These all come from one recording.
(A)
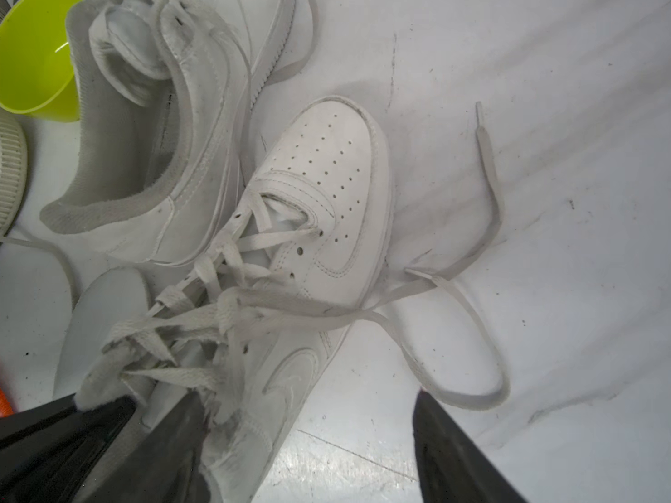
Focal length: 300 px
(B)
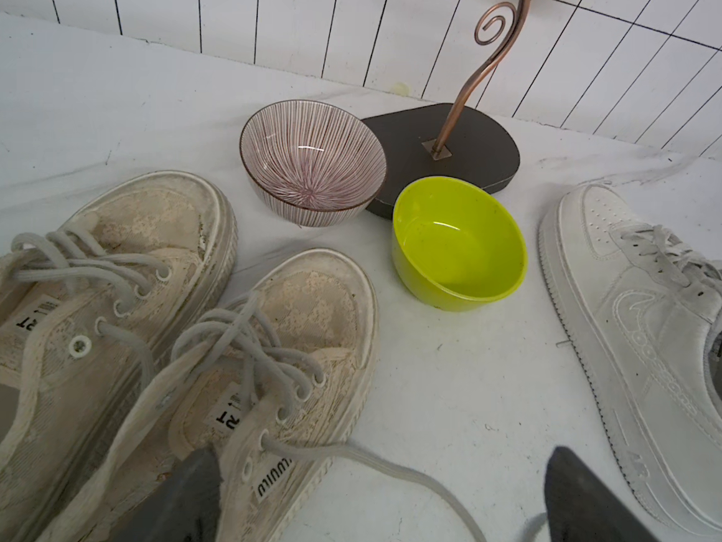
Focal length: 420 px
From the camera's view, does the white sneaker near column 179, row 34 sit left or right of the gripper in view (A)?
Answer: Left.
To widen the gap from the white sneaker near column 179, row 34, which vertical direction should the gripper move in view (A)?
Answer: Down.
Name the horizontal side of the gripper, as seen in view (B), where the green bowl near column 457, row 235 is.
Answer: Right.
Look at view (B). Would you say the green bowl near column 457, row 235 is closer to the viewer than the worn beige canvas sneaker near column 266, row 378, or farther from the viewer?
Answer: Farther.
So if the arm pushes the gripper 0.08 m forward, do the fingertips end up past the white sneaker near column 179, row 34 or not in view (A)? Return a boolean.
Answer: False
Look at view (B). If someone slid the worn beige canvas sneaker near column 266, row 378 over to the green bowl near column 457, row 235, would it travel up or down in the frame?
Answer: Up.
